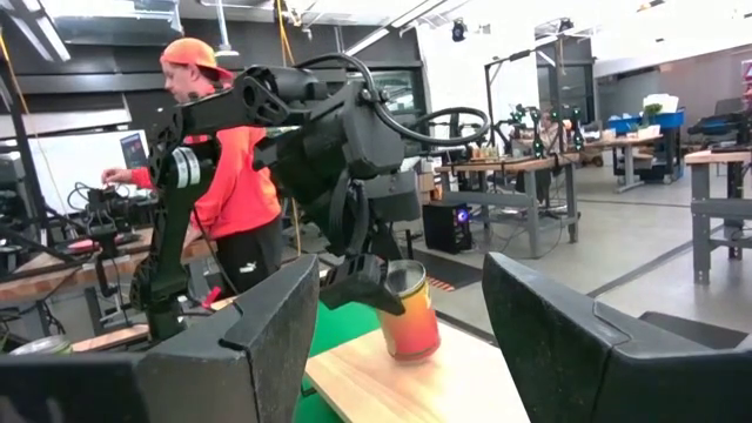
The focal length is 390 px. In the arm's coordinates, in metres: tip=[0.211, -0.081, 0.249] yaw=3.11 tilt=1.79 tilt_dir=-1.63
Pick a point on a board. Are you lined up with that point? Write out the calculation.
Board: pixel (400, 382)
Going straight down, the gripper lands: below the picture
Gap right in the picture: about -0.006 m
Gap up in the picture: about 0.280 m
Picture right, in the arm's axes = (cos(yaw), sin(yaw)) = (cos(3.11), sin(3.11)) = (-1.000, 0.032)
Picture up, in the arm's axes = (-sin(yaw), cos(yaw)) = (-0.032, -1.000)
Move = gap right * picture right + gap up * picture up = -0.006 * (-1.000, 0.032) + 0.280 * (-0.032, -1.000) = (-0.003, -0.280) m
Goal = tip + move = (0.211, -0.081) + (-0.003, -0.280) = (0.208, -0.361) m
Distance to move = sqrt((-0.003)^2 + (-0.280)^2) = 0.280 m
Lined up (within 0.02 m)? 0.280 >= 0.02, so no
